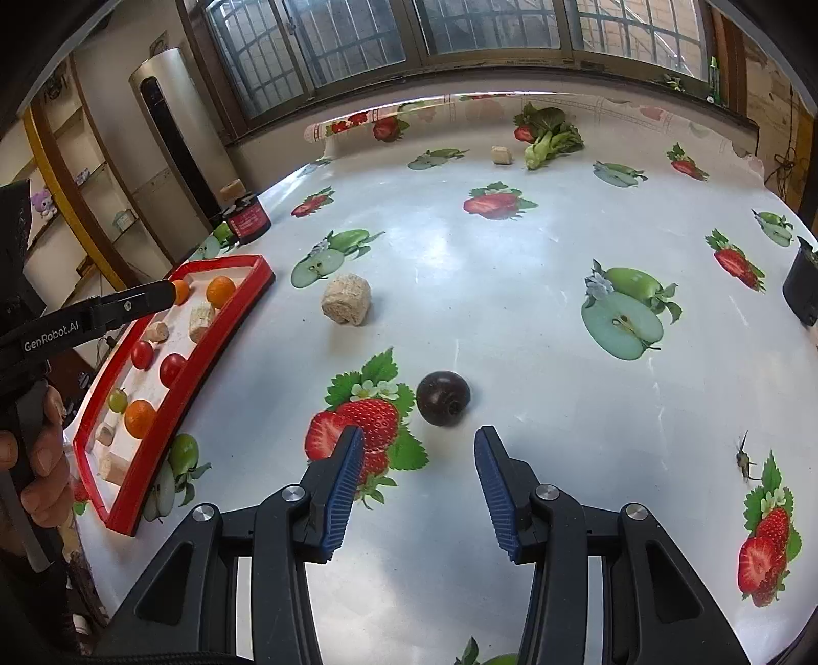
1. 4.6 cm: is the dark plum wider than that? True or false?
False.
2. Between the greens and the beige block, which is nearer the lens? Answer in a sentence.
Between the beige block and the greens, the one that comes first in depth is the beige block.
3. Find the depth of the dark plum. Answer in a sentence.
The z-distance from the camera to the dark plum is 15.0 cm.
